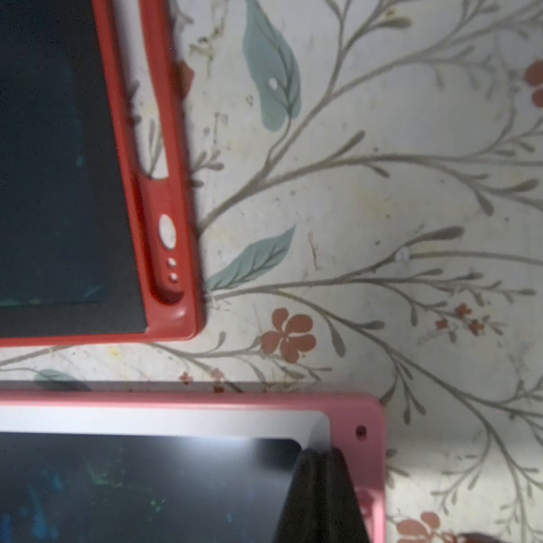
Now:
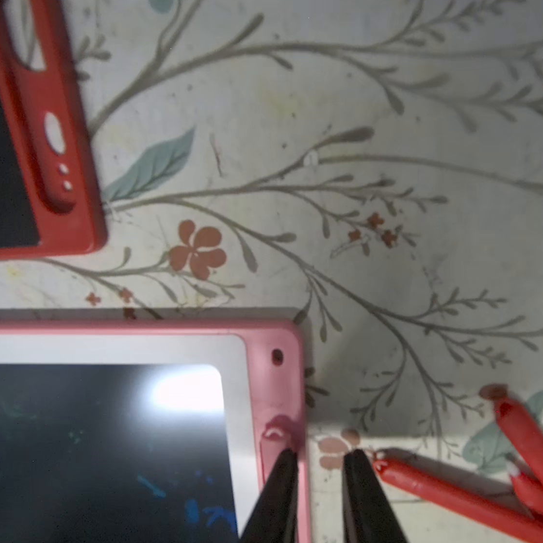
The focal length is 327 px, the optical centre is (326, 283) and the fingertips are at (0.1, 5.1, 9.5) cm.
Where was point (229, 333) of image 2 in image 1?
[314, 409]
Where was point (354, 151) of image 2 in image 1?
[444, 247]
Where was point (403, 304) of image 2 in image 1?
[488, 390]
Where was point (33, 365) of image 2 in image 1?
[123, 437]
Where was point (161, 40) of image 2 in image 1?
[270, 153]
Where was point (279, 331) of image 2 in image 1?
[364, 408]
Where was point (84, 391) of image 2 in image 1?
[169, 462]
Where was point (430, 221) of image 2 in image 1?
[517, 311]
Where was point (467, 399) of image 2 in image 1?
out of view
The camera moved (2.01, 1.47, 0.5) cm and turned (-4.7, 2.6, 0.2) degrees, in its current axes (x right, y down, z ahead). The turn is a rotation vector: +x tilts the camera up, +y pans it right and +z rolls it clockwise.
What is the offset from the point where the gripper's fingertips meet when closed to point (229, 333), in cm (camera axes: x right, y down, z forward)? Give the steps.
In image 1: (314, 409)
Lens distortion: small
Without the rotation = (314, 409) rotated by (4.7, -2.6, -0.2) degrees = (300, 379)
Shift in x = 300 - 229 = 71 px
Pixels from centre = 300 - 326 = -26 px
Depth = (focal length * move right - pixels from centre * move ahead) / shift = (327 * 2.01 - (-26) * 0.5) / 71 = (657.27 - (-13)) / 71 = 670.27 / 71 = 9.4 cm
Right of the camera = (x - centre x) * depth / focal length = (229 - 326) * 9.4 / 327 = -2.8 cm
Down from the camera = (y - centre y) * depth / focal length = (333 - 283) * 9.4 / 327 = 1.4 cm
Offset = (right, down, depth) - fingertips = (-2.8, 1.4, 9.4) - (0.1, 5.1, 9.5) = (-2.9, -3.7, -0.1) cm
If I closed now, would that point be between the fingertips? no
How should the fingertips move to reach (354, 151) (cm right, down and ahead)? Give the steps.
In image 1: (444, 247)
Lens distortion: small
Without the rotation = (444, 247) rotated by (4.7, -2.6, -0.2) degrees = (429, 220)
Shift in x = 429 - 354 = 75 px
Pixels from centre = 429 - 326 = 103 px
Depth = (focal length * move right - pixels from centre * move ahead) / shift = (327 * 2.01 - 103 * 0.5) / 75 = (657.27 - 51.5) / 75 = 605.77 / 75 = 8.1 cm
Right of the camera ≈ 0.7 cm
Down from the camera ≈ -3.0 cm
Offset = (right, down, depth) - fingertips = (0.7, -3.0, 8.1) - (0.1, 5.1, 9.5) = (0.6, -8.1, -1.4) cm
If I closed now, would that point be between the fingertips? no
